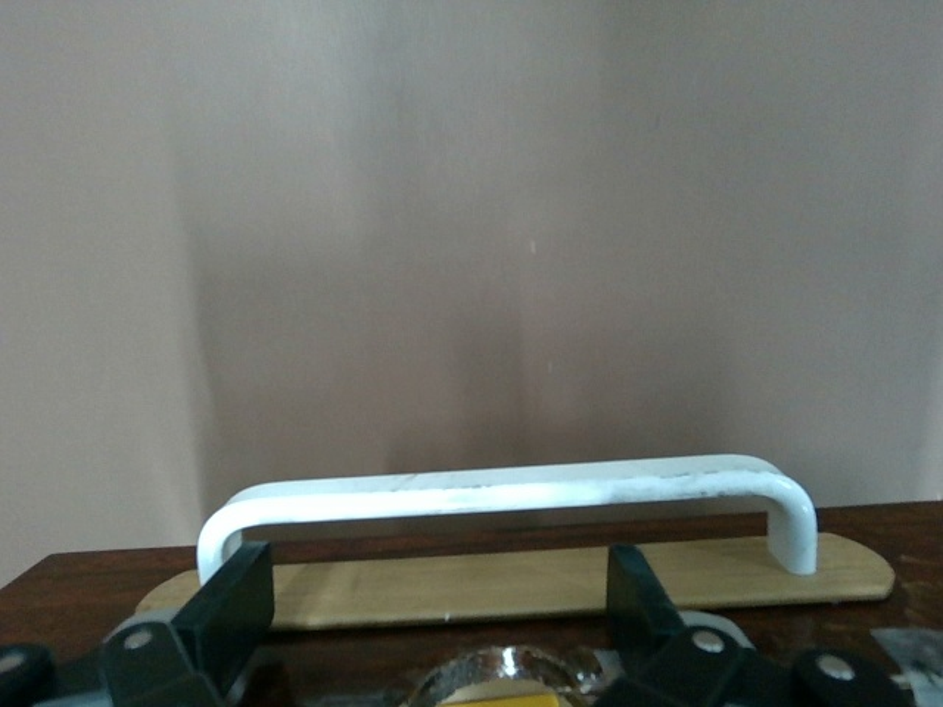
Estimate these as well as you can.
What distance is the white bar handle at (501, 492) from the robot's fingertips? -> 31 mm
